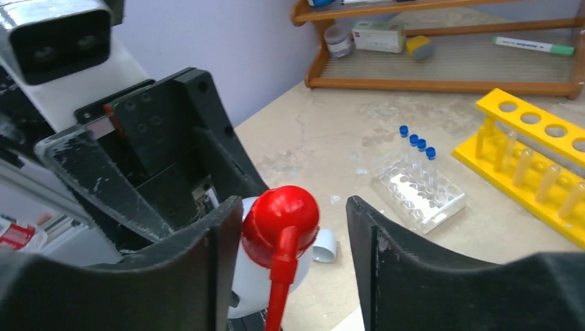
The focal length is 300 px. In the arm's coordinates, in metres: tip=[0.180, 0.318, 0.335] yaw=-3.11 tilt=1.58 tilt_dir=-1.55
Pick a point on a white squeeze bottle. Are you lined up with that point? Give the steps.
White squeeze bottle: at (283, 229)
Spot straight below the gripper: (388, 330)
Gap right in the picture ≈ 0.002 m
Gap up in the picture ≈ -0.024 m (as if seen from straight overhead; perspective puts the point's pixel above the landing spot)
Picture right, in the arm's axes = (cos(yaw), sin(yaw)) = (cos(-3.11), sin(-3.11)) = (-1.000, -0.032)
Picture up, in the arm's axes = (-sin(yaw), cos(yaw)) = (0.032, -1.000)
Move = gap right × picture right + gap up × picture up = 0.002 × (-1.000, -0.032) + (-0.024) × (0.032, -1.000) = (-0.003, 0.024) m
New position = tip + move = (0.180, 0.318) + (-0.003, 0.024) = (0.177, 0.342) m
Distance to move = √((-0.003)² + 0.024²) = 0.024 m
Lined up (within 0.02 m)? 0.024 ≥ 0.02, so no
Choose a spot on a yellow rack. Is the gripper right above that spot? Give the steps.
Yellow rack: at (545, 187)
Spot straight below the gripper: (388, 330)
Gap right in the picture ≈ 0.225 m
Gap up in the picture ≈ 0.128 m
Picture right, in the arm's axes = (cos(yaw), sin(yaw)) = (cos(-3.11), sin(-3.11)) = (-1.000, -0.032)
Picture up, in the arm's axes = (-sin(yaw), cos(yaw)) = (0.032, -1.000)
Move = gap right × picture right + gap up × picture up = 0.225 × (-1.000, -0.032) + 0.128 × (0.032, -1.000) = (-0.221, -0.135) m
New position = tip + move = (0.180, 0.318) + (-0.221, -0.135) = (-0.041, 0.183) m
Distance to move = √((-0.221)² + (-0.135)²) = 0.259 m
Lined up (within 0.02 m)? 0.259 ≥ 0.02, so no
